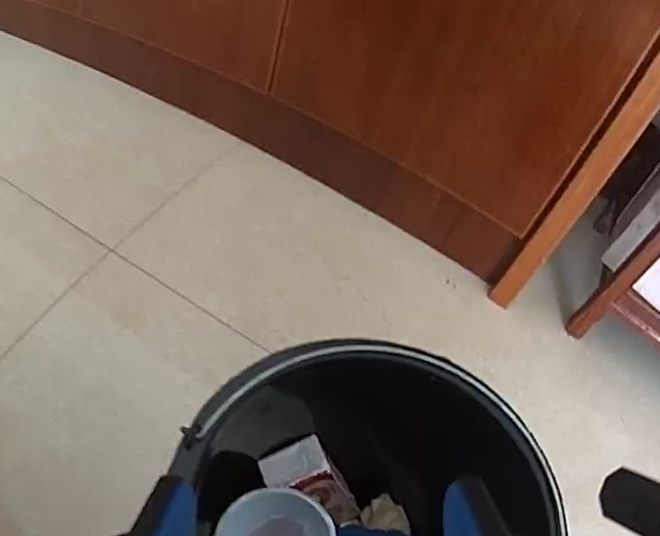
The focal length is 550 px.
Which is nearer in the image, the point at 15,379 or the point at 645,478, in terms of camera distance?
the point at 645,478

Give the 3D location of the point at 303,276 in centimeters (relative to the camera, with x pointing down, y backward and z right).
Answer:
(1.0, -68.2, -3.3)

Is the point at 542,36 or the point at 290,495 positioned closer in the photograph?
the point at 290,495

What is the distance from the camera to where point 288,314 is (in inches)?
25.23

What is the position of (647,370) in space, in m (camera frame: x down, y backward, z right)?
(0.140, -0.732, 0.491)

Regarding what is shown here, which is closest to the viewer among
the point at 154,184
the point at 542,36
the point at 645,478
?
the point at 645,478

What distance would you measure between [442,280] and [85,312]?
45.6 centimetres

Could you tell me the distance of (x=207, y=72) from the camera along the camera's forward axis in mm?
751

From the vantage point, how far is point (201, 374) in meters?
0.57

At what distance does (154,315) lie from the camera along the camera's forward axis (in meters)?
0.60

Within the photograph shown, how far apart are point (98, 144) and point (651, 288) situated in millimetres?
808

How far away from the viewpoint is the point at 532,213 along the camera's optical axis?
63.0cm

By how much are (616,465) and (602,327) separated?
0.22 meters

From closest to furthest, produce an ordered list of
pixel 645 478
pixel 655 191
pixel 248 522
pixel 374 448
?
1. pixel 645 478
2. pixel 248 522
3. pixel 374 448
4. pixel 655 191

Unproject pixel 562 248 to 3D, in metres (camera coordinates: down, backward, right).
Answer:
(-0.041, -0.846, 0.380)

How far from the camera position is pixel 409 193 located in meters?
0.72

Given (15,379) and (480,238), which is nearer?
(15,379)

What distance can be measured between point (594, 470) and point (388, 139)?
49.2cm

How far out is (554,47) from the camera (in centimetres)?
49.3

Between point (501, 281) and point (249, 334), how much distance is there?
0.34 meters

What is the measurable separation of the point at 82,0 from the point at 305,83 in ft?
1.42

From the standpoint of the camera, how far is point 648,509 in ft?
0.44

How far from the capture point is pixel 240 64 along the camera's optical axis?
2.341ft
